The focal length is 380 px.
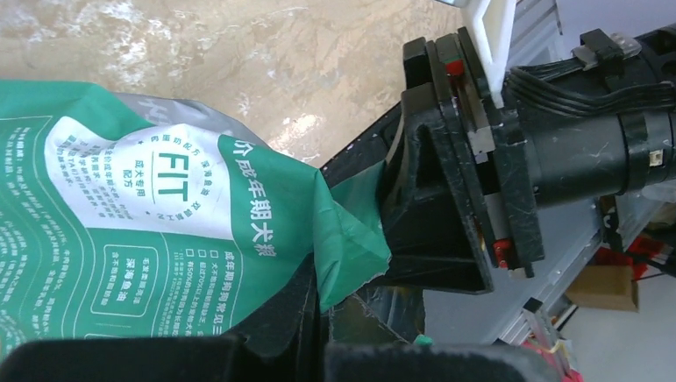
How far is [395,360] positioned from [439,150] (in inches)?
3.98

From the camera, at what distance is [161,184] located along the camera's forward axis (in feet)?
0.56

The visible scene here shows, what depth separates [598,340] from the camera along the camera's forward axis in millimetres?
1953

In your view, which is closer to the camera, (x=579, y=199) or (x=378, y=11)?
(x=579, y=199)

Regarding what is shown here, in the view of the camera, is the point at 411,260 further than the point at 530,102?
Yes

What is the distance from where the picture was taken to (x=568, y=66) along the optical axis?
13.8 centimetres

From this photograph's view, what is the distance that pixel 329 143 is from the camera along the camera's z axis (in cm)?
46.7

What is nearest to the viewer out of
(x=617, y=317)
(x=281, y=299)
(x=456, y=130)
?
(x=281, y=299)

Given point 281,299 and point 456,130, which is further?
point 456,130

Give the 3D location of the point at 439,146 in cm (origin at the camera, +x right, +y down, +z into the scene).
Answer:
(3.4, -1.5, 12.4)

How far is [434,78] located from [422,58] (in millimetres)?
28

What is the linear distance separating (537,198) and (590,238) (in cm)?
86.5

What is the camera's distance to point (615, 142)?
0.413 feet

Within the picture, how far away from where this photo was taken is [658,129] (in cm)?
12.2

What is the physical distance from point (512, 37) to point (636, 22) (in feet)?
0.56

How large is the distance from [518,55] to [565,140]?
54.6cm

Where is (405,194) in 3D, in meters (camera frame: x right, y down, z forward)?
(0.026, 0.002, 0.145)

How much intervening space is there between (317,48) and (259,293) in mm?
341

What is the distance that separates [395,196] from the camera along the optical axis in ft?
0.52

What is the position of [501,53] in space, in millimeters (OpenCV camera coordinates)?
(51, -43, 116)

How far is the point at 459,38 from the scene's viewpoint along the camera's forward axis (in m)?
0.15

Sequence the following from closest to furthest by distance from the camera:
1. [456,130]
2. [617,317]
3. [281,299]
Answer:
[281,299] → [456,130] → [617,317]

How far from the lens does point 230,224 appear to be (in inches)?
6.63
